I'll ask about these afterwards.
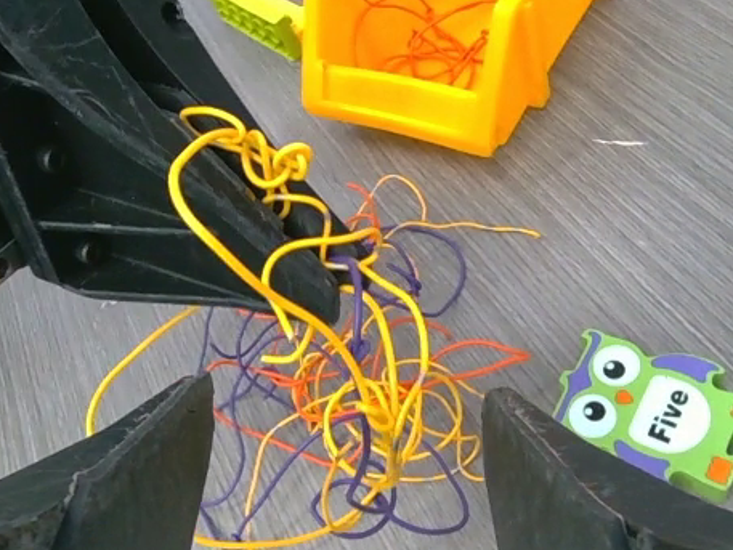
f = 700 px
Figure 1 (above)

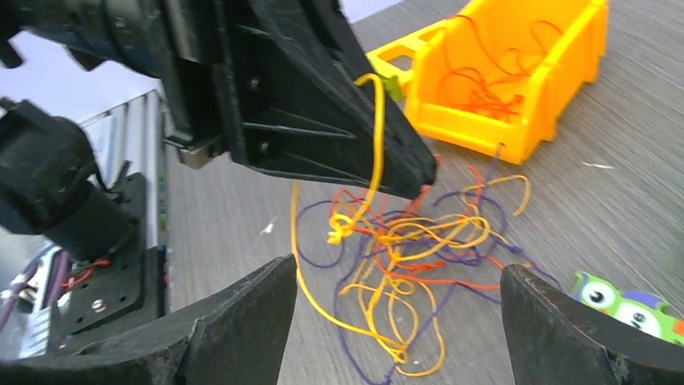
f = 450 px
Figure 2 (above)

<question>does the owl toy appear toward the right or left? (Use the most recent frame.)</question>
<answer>Right.</answer>
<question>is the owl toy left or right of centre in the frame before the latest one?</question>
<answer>Right.</answer>
